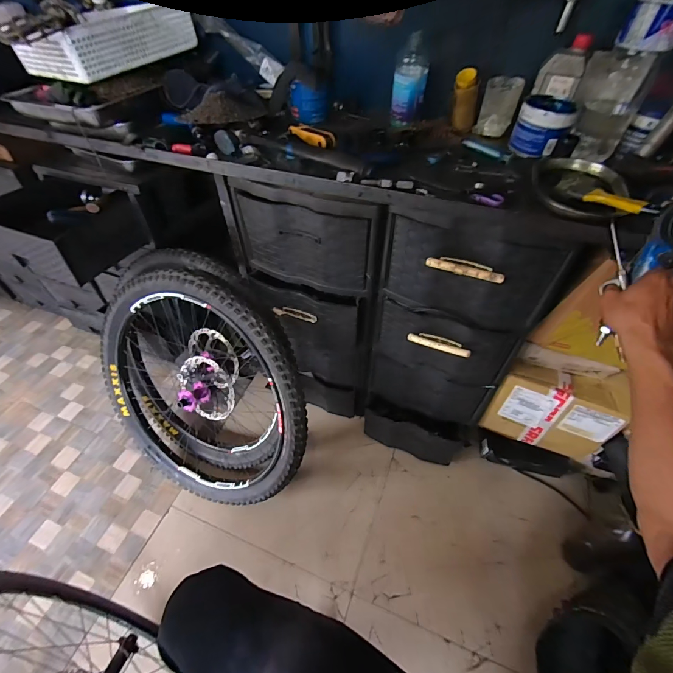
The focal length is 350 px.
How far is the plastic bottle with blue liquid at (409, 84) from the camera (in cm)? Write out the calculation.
Edges: (418, 30), (403, 127)
True size parallel to the image plane ≈ 22.3 cm
Size in the image = √((418 − 403)² + (127 − 30)²) = 98 px
Depth = focal length × true size / size in the image = 350 × 22.3 / 98 = 79.6 cm
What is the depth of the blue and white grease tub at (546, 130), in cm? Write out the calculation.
Edges: (550, 95), (527, 158)
True size parallel to the image plane ≈ 13.7 cm
Size in the image = √((550 − 527)² + (158 − 95)²) = 67 px
Depth = focal length × true size / size in the image = 350 × 13.7 / 67 = 71.6 cm
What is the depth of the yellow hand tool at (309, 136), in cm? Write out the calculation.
Edges: (288, 130), (335, 143)
True size parallel to the image plane ≈ 10.9 cm
Size in the image = √((335 − 288)² + (143 − 130)²) = 49 px
Depth = focal length × true size / size in the image = 350 × 10.9 / 49 = 77.9 cm
